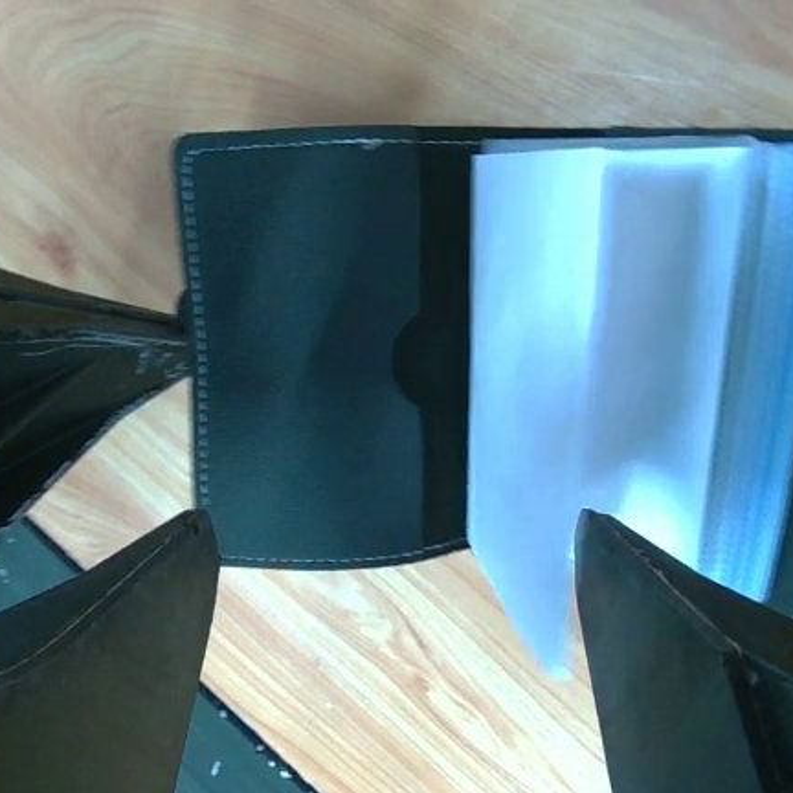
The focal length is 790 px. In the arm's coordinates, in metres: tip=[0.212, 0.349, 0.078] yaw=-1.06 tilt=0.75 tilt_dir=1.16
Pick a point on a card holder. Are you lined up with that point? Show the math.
Card holder: pixel (323, 210)
Going straight down, the gripper lands at: (465, 462)
Gap right in the picture: about -0.030 m
Gap up in the picture: about 0.058 m
Picture right, in the arm's axes = (cos(yaw), sin(yaw)) = (cos(-1.06), sin(-1.06)) = (0.489, -0.872)
Picture up, in the arm's axes = (-sin(yaw), cos(yaw)) = (0.872, 0.489)
Move = gap right * picture right + gap up * picture up = -0.030 * (0.489, -0.872) + 0.058 * (0.872, 0.489) = (0.036, 0.055) m
New position = tip + move = (0.212, 0.349) + (0.036, 0.055) = (0.248, 0.404) m
Length of the move = sqrt(0.036^2 + 0.055^2) = 0.066 m
Lined up (within 0.02 m)? 0.066 >= 0.02, so no
